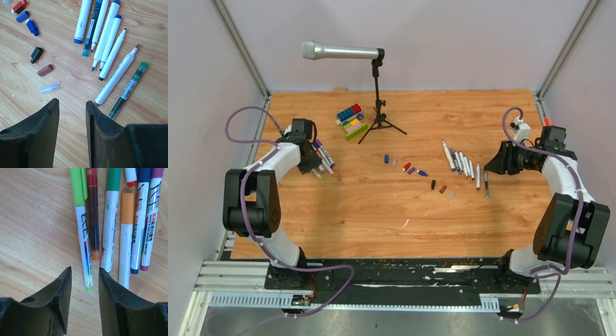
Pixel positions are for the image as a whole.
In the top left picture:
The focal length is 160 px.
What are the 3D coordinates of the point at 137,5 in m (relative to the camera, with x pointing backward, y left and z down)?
(-0.226, -0.076, -0.113)

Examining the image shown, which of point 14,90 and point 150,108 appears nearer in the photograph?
point 150,108

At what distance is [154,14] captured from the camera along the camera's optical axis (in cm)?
21.6

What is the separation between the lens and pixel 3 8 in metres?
0.355

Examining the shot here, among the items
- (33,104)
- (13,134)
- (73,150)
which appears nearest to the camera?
(13,134)

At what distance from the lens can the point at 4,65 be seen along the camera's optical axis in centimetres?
35.8

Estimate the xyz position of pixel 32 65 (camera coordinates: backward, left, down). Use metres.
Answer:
(-0.318, 0.107, -0.039)

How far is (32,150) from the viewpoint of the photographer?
6.4 centimetres

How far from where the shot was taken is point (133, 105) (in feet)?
0.758

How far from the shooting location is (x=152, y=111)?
0.220 meters

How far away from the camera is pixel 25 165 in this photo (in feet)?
0.199

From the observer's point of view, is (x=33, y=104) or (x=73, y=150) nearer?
(x=73, y=150)

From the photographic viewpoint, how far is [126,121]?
0.236 meters

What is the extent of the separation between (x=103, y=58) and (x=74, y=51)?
0.196 ft

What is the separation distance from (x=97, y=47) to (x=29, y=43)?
0.512ft

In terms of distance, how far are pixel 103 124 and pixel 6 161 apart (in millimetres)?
52

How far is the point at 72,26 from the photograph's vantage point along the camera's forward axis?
27.3cm

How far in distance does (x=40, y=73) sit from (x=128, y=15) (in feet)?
0.598

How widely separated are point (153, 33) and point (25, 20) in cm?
25.3

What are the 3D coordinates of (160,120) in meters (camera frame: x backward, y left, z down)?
(-0.216, -0.105, 0.050)

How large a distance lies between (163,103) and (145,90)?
2.8 centimetres

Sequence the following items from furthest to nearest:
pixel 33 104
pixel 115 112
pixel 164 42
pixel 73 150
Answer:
pixel 33 104 → pixel 73 150 → pixel 115 112 → pixel 164 42

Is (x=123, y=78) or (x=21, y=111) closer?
(x=123, y=78)
